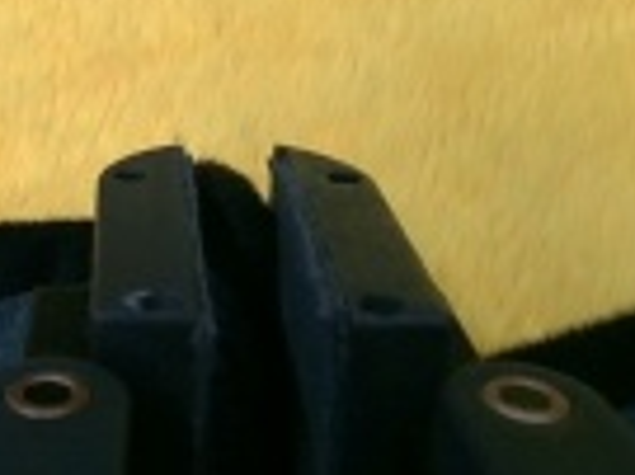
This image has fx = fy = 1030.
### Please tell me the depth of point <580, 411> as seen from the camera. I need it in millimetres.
74 mm

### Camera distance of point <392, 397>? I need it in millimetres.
77 mm

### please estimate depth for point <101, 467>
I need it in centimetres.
6.3 cm

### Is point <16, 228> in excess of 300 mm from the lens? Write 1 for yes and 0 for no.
0

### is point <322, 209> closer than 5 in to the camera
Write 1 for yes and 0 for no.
1

